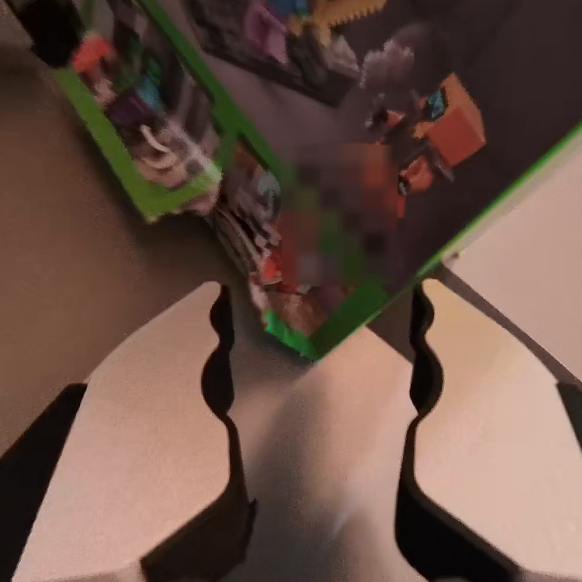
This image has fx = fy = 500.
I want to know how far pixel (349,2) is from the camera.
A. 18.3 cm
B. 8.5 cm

B

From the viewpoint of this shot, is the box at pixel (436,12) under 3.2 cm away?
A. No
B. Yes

A

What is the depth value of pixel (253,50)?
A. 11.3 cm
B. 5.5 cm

A

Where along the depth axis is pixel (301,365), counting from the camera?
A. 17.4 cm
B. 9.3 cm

A

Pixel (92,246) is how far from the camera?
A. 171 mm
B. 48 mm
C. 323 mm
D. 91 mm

A

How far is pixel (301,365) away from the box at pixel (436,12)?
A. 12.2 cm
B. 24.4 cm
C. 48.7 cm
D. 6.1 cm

A

